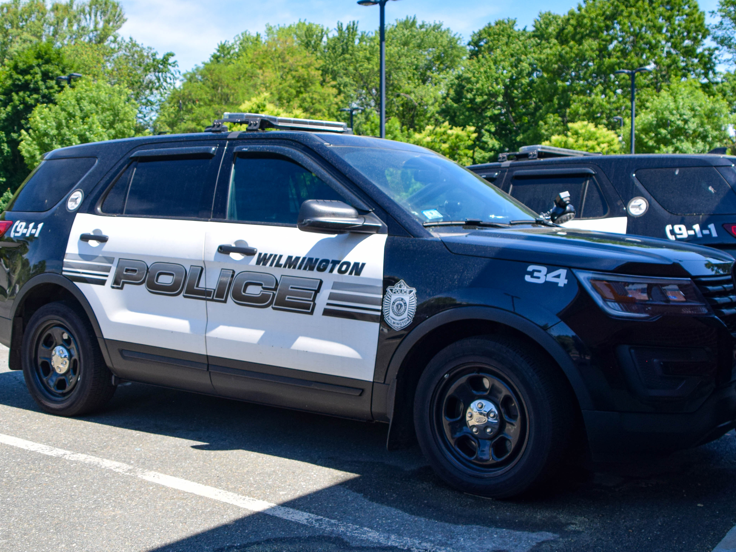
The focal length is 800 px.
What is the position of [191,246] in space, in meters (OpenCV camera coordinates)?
(-1.03, -0.17, 4.75)

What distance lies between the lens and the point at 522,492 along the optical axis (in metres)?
3.69

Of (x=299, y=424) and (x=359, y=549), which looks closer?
(x=359, y=549)

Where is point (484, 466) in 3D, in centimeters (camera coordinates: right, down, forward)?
(56, 91, 382)

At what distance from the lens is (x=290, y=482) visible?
4166 millimetres

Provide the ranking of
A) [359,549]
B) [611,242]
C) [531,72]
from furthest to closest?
1. [531,72]
2. [611,242]
3. [359,549]

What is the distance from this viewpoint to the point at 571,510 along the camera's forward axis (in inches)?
146

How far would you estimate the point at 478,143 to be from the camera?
4868cm

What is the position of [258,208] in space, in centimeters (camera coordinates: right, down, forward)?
(-63, -39, 465)

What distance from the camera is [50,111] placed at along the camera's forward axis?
136 feet

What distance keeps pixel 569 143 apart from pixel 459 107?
15157mm

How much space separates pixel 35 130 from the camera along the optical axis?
42.5 metres

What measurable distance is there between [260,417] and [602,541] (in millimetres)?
2813

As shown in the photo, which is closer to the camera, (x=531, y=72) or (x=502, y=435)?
(x=502, y=435)

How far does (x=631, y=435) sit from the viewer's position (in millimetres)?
3468

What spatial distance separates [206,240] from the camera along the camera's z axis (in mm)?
4707

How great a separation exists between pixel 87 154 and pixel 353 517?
133 inches

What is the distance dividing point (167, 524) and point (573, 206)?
195 inches

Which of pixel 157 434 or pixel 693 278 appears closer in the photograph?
pixel 693 278

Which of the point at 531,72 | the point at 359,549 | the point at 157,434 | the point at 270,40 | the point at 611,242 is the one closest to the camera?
the point at 359,549

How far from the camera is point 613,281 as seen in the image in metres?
3.49

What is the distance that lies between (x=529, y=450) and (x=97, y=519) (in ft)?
6.47

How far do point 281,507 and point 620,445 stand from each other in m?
1.58
